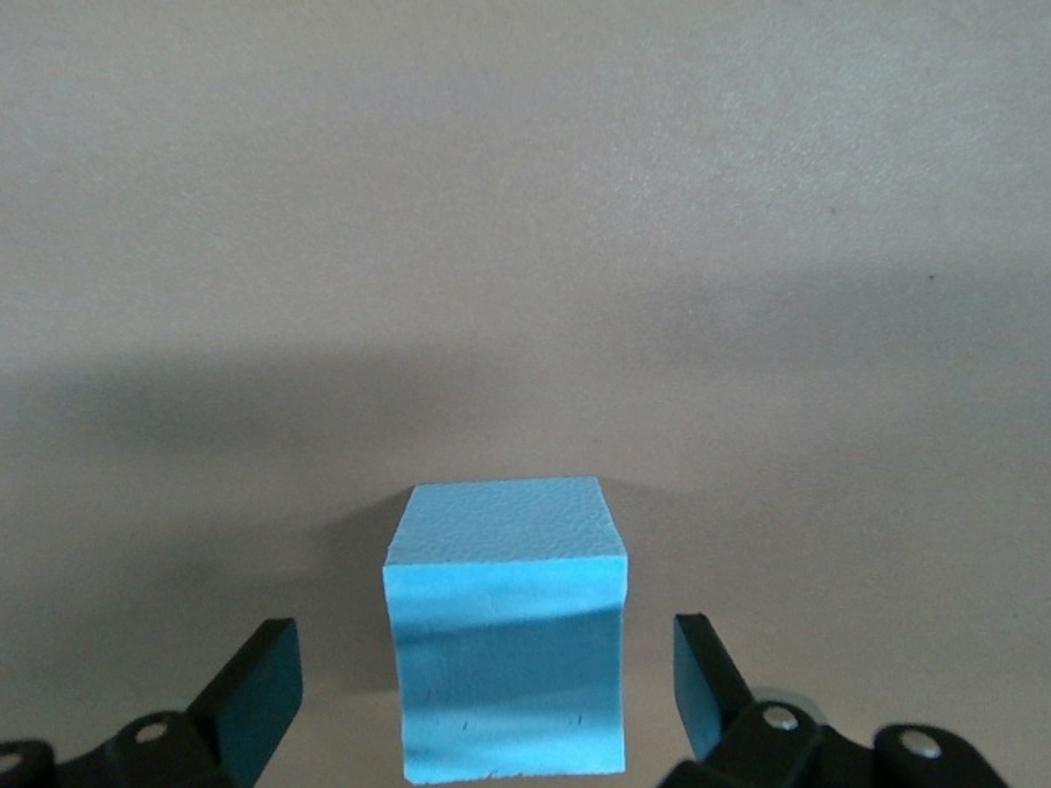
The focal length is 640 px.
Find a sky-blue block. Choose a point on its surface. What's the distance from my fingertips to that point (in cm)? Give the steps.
Where the fingertips would meet: at (487, 627), depth ≈ 16.4 cm
Sky-blue block: at (504, 573), depth ≈ 14.6 cm
Forward = object depth - fingertip depth = 14.6 - 16.4 = -1.8 cm
Right of the fingertips ≈ 0.5 cm
Down from the fingertips ≈ -1.9 cm
Distance = sqrt(forward^2 + right^2 + down^2) = sqrt((-1.8)^2 + 0.5^2 + (-1.9)^2) = 2.7 cm
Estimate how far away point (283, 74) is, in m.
0.182
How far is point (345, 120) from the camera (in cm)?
18.5
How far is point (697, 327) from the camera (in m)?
0.200
